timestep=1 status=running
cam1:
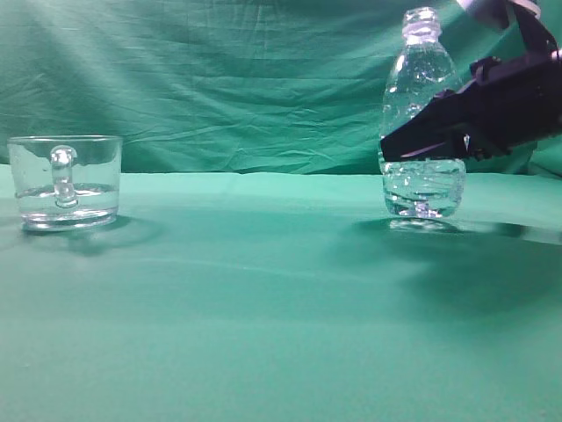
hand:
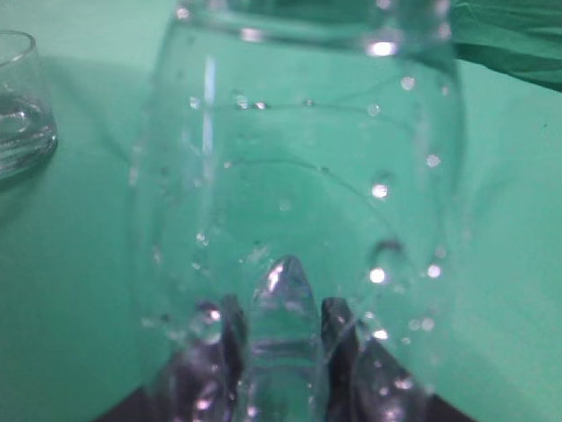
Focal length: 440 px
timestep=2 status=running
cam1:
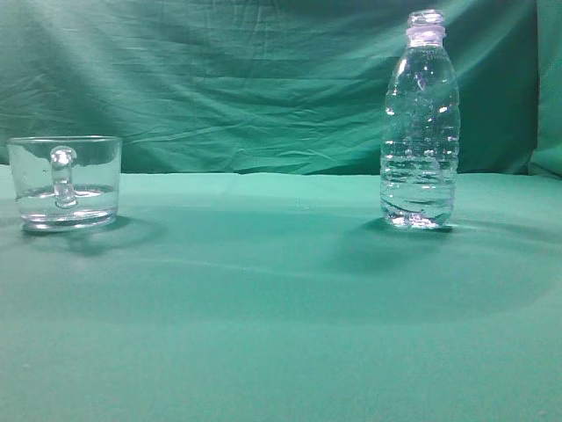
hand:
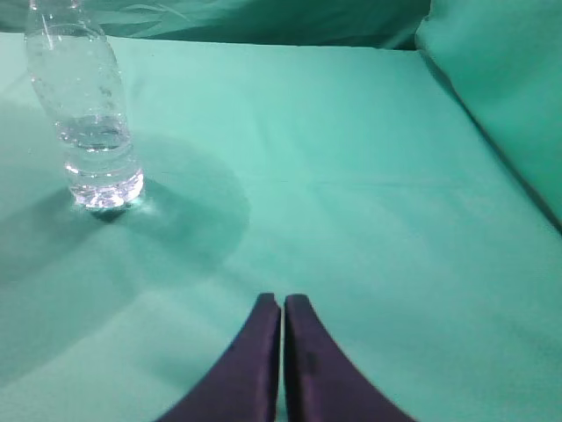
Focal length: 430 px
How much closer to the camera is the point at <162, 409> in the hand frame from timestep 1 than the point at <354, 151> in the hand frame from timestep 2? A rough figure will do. 347 millimeters
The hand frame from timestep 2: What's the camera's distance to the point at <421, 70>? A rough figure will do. 572 millimeters
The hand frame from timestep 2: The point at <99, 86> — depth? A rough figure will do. 284 millimeters
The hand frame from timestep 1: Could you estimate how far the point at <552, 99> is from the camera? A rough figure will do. 360 millimeters
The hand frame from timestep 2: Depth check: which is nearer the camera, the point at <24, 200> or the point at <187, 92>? the point at <24, 200>
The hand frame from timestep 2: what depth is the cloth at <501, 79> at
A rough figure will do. 417 millimeters
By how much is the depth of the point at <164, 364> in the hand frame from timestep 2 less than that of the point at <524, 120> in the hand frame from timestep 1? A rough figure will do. 92 millimeters
